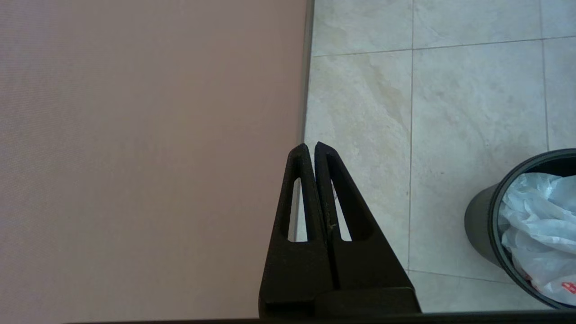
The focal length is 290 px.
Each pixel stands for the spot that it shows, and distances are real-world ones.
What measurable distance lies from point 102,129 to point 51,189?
0.070 m

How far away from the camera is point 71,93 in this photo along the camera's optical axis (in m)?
0.250

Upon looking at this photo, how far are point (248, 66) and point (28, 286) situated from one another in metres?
0.441

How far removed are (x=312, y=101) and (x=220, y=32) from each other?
523mm

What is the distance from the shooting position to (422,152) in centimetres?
82.0

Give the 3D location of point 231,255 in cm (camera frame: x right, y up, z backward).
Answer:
(-9.9, -15.9, -51.0)

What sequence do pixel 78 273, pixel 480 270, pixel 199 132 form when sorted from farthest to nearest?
pixel 480 270, pixel 199 132, pixel 78 273

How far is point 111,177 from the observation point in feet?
0.954

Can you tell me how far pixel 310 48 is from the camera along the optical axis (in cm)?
97.3

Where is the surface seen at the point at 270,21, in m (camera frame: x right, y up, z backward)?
(-0.039, 0.316, -0.639)

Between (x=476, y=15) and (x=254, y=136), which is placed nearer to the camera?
(x=254, y=136)

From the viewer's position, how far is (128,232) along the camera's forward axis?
1.022ft

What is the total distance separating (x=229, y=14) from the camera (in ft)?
1.558

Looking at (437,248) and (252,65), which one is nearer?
(252,65)

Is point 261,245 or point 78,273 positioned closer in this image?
point 78,273

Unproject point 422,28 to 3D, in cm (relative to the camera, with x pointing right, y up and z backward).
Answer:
(42.1, 42.7, -89.8)

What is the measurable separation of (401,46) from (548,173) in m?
0.554

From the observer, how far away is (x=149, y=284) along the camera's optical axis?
34.3cm

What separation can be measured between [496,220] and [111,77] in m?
0.580

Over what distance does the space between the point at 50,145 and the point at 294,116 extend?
2.120 ft

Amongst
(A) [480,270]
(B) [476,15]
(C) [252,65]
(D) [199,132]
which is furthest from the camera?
(B) [476,15]

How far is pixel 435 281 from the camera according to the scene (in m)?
0.738

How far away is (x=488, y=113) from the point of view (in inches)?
31.25
